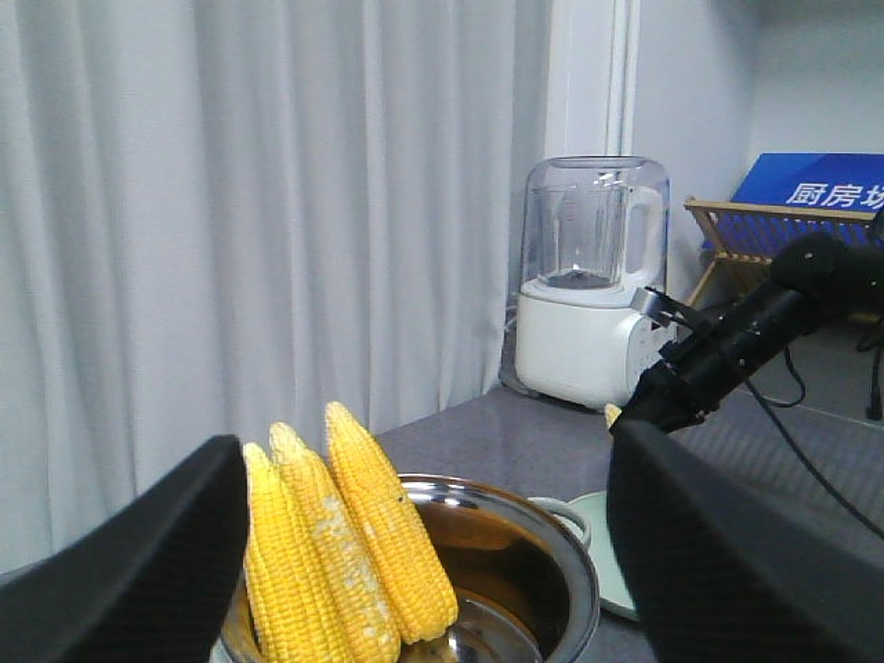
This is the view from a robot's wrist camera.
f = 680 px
Input: In the real world, how long is the yellow corn cob located at (421, 597)?
Output: 18.1 centimetres
